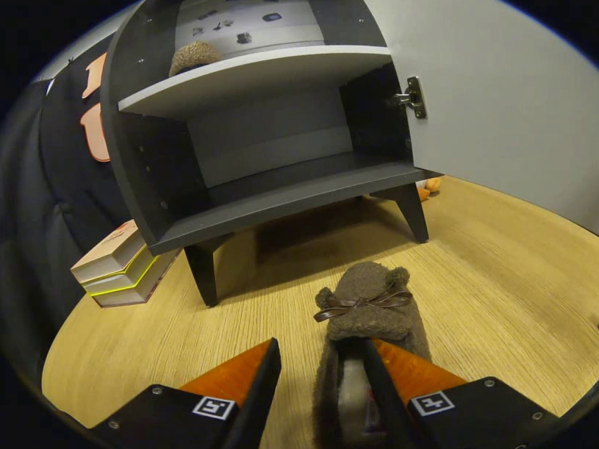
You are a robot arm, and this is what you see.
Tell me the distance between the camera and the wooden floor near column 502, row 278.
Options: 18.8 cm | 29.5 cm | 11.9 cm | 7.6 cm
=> 18.8 cm
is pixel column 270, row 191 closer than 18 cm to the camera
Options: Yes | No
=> No
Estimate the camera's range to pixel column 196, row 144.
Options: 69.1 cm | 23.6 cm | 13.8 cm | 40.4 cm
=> 40.4 cm
